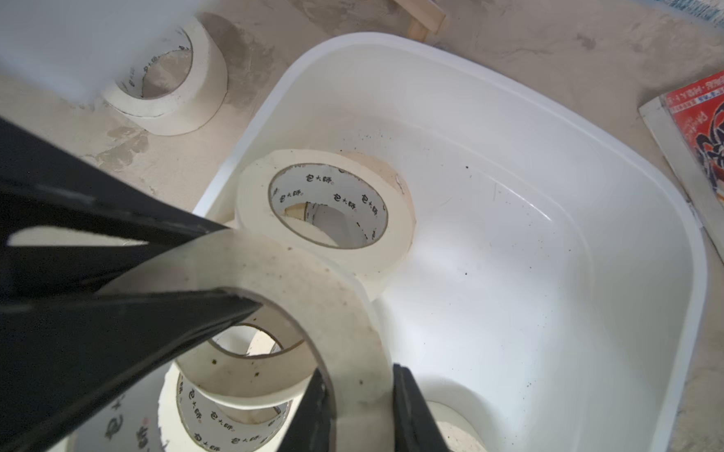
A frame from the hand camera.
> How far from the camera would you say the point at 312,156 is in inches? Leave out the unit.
8.4
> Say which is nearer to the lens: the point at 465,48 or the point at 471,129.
point at 471,129
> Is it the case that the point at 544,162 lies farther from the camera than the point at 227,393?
yep
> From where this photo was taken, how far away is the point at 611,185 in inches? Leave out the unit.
8.7
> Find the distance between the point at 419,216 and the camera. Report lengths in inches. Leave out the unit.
11.2
